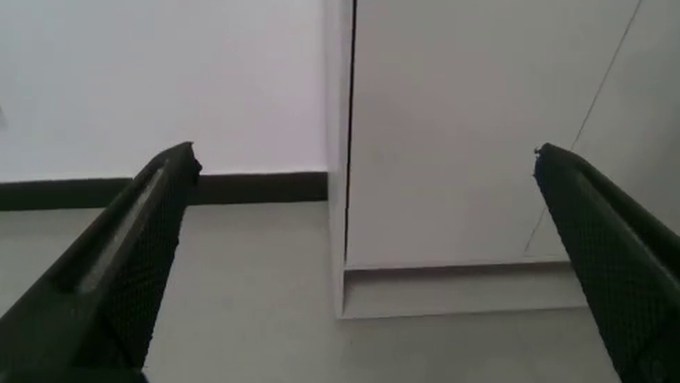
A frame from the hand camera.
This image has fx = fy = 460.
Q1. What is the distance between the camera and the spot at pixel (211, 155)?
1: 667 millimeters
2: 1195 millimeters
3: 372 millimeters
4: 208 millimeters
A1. 1

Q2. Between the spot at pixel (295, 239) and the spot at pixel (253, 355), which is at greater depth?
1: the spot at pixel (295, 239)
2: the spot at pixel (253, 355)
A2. 1

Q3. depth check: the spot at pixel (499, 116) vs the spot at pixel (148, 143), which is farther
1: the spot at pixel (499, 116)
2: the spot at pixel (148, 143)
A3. 2

